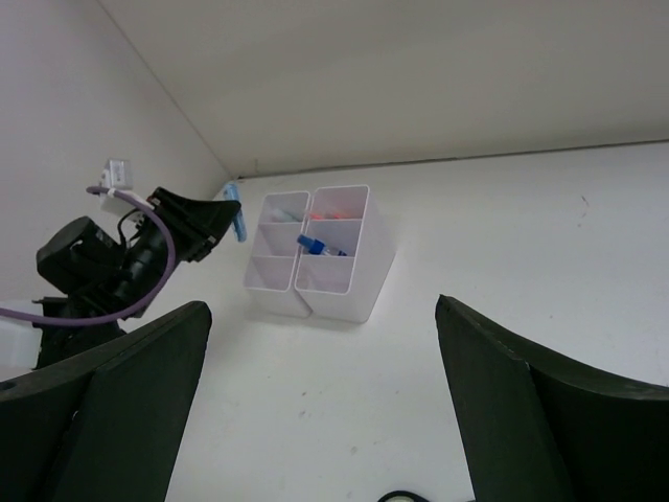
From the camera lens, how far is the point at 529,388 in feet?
0.25

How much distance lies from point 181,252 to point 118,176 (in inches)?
4.41

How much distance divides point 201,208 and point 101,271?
146mm

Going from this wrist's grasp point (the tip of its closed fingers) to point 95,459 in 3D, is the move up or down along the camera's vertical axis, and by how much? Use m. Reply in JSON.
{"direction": "down", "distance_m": 0.021}

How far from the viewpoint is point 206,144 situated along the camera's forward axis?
3.541 feet

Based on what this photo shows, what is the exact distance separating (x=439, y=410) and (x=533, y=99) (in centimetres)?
49.6

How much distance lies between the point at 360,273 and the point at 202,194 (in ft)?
2.19

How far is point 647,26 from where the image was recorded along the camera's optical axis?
51.9cm

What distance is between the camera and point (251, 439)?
534 mm

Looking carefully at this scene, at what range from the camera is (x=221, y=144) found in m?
1.05

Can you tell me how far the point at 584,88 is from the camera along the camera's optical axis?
60.1 centimetres

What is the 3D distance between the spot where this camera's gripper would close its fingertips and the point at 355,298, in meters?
0.41

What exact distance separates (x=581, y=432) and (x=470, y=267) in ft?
1.79

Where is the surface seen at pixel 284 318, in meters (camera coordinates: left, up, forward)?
(0.083, -0.103, 0.663)

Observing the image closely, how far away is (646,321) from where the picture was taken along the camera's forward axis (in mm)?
437

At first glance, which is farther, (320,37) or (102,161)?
(102,161)

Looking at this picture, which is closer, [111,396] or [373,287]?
[111,396]

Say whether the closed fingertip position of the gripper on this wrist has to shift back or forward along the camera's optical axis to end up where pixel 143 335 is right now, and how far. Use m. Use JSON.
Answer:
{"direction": "back", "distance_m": 0.043}

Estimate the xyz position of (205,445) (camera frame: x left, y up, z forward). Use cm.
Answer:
(17.8, -25.9, 55.6)

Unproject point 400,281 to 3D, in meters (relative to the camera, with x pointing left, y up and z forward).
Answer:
(-0.096, -0.041, 0.617)

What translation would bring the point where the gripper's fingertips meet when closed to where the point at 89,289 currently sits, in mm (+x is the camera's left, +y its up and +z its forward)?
(256, -18, 283)

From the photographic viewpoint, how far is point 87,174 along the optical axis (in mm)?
838

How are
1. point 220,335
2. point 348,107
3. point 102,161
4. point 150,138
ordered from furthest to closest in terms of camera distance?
point 150,138 > point 102,161 > point 348,107 > point 220,335

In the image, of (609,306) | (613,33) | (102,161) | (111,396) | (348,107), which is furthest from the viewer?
(102,161)

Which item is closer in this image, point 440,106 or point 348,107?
point 440,106

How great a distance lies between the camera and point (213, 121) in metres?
1.00

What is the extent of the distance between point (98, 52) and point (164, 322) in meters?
0.97
